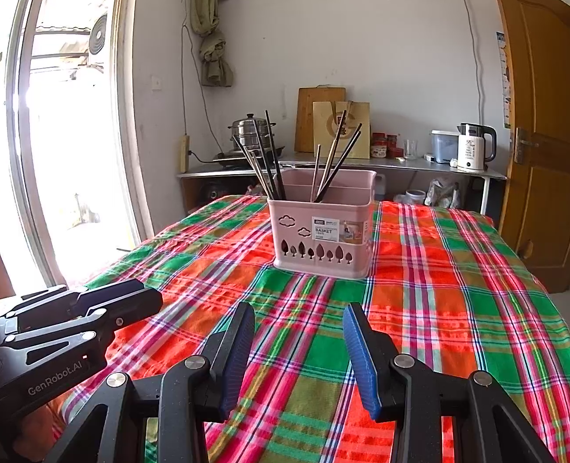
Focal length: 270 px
Tell me how far it is between the surface at (x=90, y=299) and the surface at (x=261, y=122). Report lengths in cm. Tell me briefly.
Looks like 153.7 cm.
Which sits further from the lens, the surface at (x=264, y=417) or the surface at (x=295, y=259)? Answer in a sentence.
It would be the surface at (x=295, y=259).
Please report the distance between the lens and the surface at (x=311, y=180). Report lengths in cm. Answer in a sentence.
It's about 44.3 cm away.
in the picture how much farther away the surface at (x=221, y=95) is than the surface at (x=363, y=269)
Report lengths in cm. Answer in a sentence.
The surface at (x=221, y=95) sits 140.9 cm further back.
distance the surface at (x=264, y=417) and the surface at (x=295, y=259)
Report lengths in cm. Answer in a sentence.
That's roughly 24.9 cm.
Let me know the depth of the surface at (x=261, y=122). Report lengths in cm. Answer in a sentence.
It's roughly 151.9 cm from the lens.
Camera-to-surface at (x=90, y=299) range (cm)? Tell me briefly.
About 14.7 cm from the camera.
